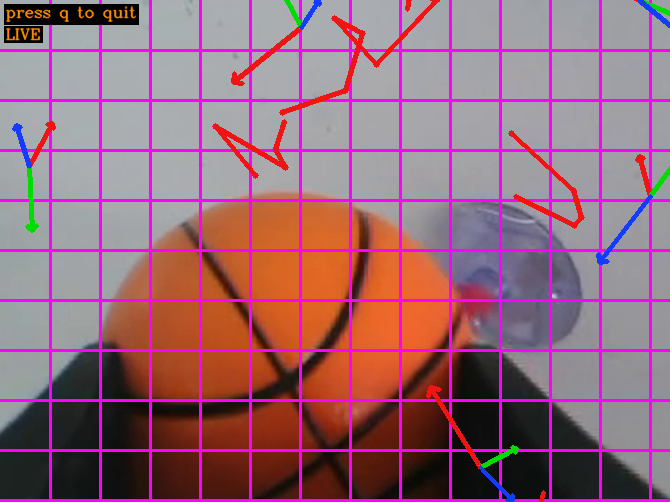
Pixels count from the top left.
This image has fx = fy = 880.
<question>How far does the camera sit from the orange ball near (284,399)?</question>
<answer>4.1 inches</answer>
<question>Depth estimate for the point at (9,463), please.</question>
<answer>3.4 inches</answer>
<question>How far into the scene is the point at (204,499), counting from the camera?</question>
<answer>4.2 inches</answer>
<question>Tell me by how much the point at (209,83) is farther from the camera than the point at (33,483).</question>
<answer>6.9 inches</answer>
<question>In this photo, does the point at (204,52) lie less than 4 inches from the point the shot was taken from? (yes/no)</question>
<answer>no</answer>
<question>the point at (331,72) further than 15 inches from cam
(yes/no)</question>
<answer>no</answer>
